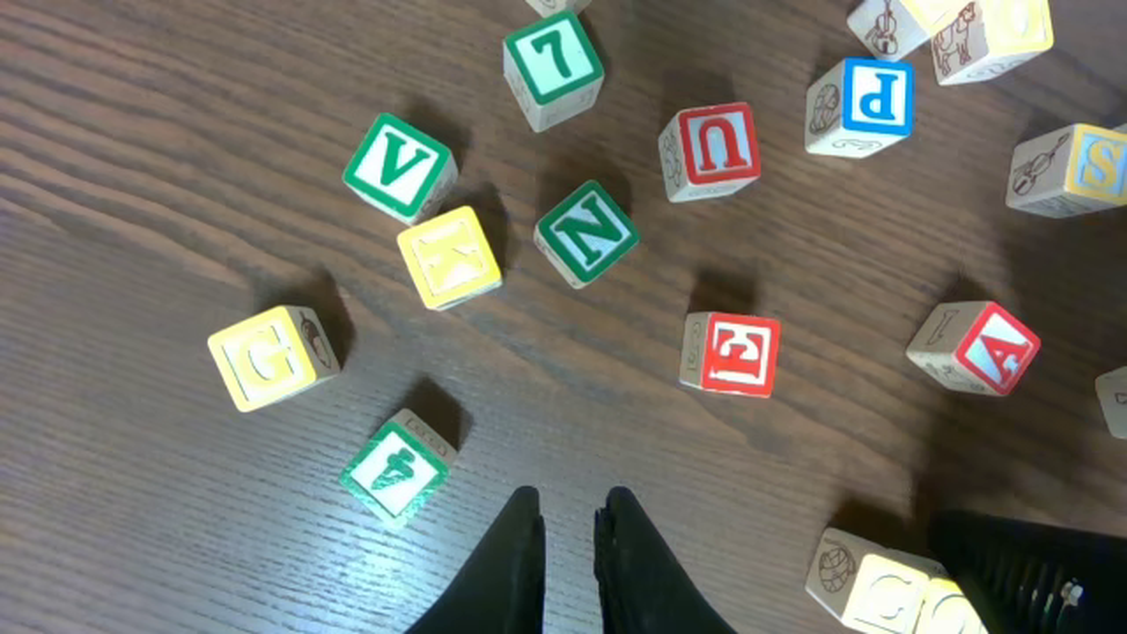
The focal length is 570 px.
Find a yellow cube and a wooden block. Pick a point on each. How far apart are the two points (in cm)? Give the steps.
Yellow cube: at (444, 245), depth ≈ 20.9 cm
Wooden block: at (707, 141), depth ≈ 22.1 cm
Gap in the image plane ≈ 10.7 cm
Depth gap = 22.1 - 20.9 = 1.2 cm
Straight-line distance = sqrt(gap in the image plane^2 + depth gap^2) = sqrt(10.7^2 + 1.2^2) = 10.8 cm
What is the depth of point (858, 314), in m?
0.26
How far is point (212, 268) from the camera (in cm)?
23.1
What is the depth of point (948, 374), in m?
0.24
